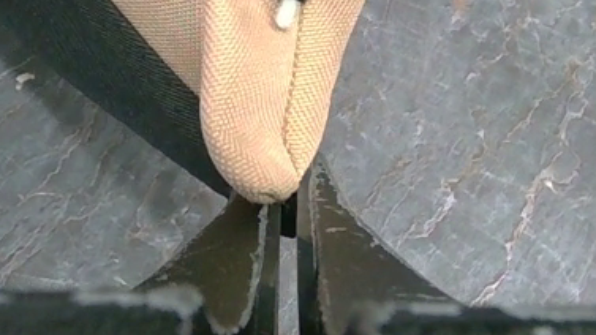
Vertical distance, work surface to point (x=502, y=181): 0.0 centimetres.
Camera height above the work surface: 27.1 centimetres.
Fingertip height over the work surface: 15.0 centimetres.
